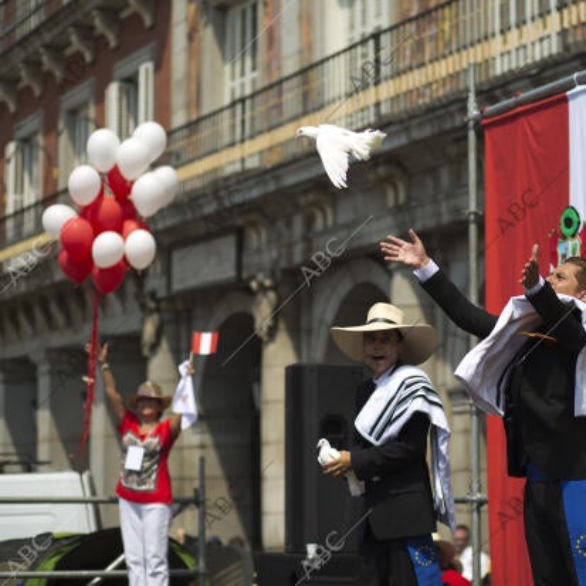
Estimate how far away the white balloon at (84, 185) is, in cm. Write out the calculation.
Endpoints: (83, 164), (83, 207)
Actual size ≈ 34.2 cm
Apparent size = 207 - 164 = 43 px
Focal length ≈ 1740 px
Distance from the camera = focal length * actual size / apparent size = 1740 * 34.2 / 43 = 1383.9 cm
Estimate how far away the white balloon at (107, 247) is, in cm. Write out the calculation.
Endpoints: (107, 231), (107, 268)
Actual size ≈ 29.7 cm
Apparent size = 268 - 231 = 37 px
Distance from the camera = focal length * actual size / apparent size = 1740 * 29.7 / 37 = 1396.7 cm
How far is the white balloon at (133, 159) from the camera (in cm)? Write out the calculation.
Endpoints: (120, 172), (147, 146)
Actual size ≈ 29.7 cm
Apparent size = sqrt((147 - 120)^2 + (172 - 146)^2) = 37 px
Distance from the camera = focal length * actual size / apparent size = 1740 * 29.7 / 37 = 1396.7 cm
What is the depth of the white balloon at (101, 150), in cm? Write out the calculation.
Endpoints: (103, 128), (103, 173)
Actual size ≈ 36.8 cm
Apparent size = 173 - 128 = 45 px
Distance from the camera = focal length * actual size / apparent size = 1740 * 36.8 / 45 = 1422.9 cm
